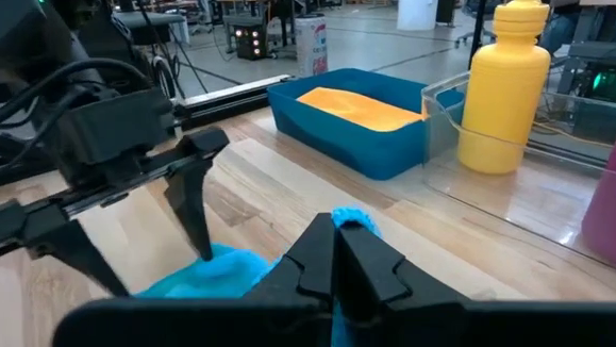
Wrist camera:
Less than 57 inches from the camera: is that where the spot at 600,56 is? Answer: no
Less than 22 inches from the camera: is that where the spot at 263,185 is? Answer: yes
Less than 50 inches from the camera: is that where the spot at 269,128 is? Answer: yes
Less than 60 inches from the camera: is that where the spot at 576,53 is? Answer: no
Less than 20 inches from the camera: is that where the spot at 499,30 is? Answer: yes
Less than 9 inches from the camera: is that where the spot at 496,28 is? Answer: no
